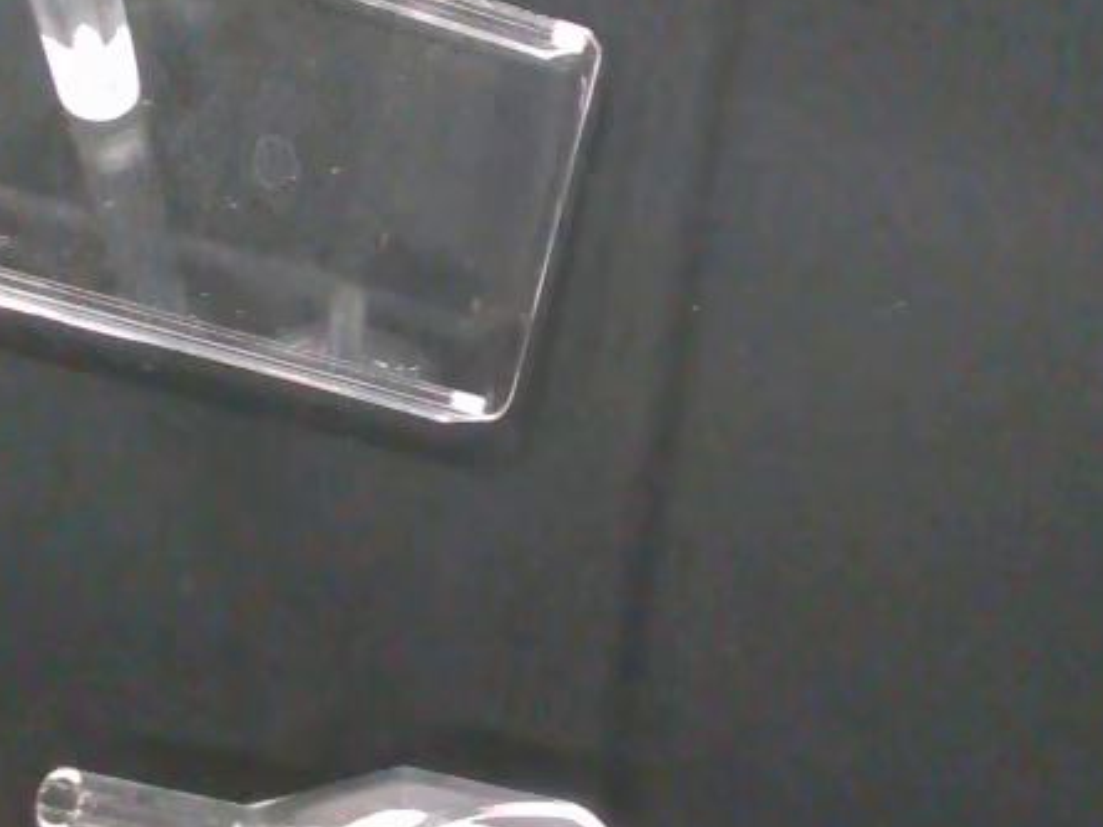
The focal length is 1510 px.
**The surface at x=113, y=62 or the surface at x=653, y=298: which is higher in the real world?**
the surface at x=113, y=62

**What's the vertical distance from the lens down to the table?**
~31 cm

